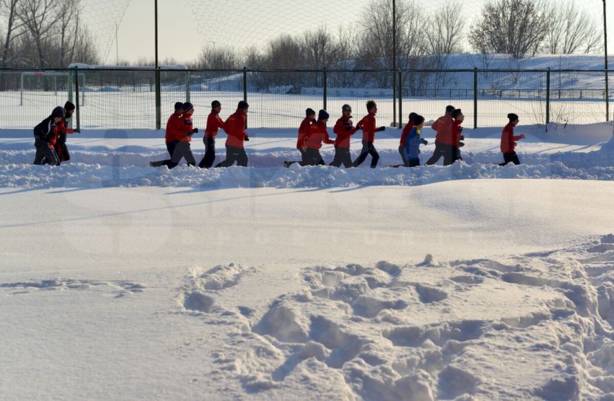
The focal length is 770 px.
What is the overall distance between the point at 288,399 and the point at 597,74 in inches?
2285

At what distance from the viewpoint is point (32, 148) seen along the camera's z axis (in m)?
17.1

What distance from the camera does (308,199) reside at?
10320 mm

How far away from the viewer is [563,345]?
441 cm

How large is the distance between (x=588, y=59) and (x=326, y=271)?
6678 centimetres

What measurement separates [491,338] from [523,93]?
44243mm

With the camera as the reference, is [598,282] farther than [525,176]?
No

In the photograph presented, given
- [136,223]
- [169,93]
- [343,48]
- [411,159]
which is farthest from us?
[343,48]

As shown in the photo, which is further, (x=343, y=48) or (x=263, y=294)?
(x=343, y=48)

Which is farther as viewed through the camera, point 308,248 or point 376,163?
point 376,163

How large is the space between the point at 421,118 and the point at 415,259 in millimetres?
7086

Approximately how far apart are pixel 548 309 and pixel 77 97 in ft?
52.7

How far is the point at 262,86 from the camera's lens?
2995 centimetres

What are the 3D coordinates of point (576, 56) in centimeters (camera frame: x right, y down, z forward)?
(2430, -1294, 6931)

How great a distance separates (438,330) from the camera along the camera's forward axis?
459 cm

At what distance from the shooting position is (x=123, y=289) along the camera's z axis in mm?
5445

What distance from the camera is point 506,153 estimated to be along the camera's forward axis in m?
14.2

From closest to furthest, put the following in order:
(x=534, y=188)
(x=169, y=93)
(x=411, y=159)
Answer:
(x=534, y=188) → (x=411, y=159) → (x=169, y=93)

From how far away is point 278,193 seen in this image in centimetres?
1094

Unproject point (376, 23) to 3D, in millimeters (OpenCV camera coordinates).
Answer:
(3660, -9251, 40344)

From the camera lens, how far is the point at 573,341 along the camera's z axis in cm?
448

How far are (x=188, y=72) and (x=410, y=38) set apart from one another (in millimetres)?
30354

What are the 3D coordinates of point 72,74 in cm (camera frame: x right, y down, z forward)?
(-668, -359, 2197)
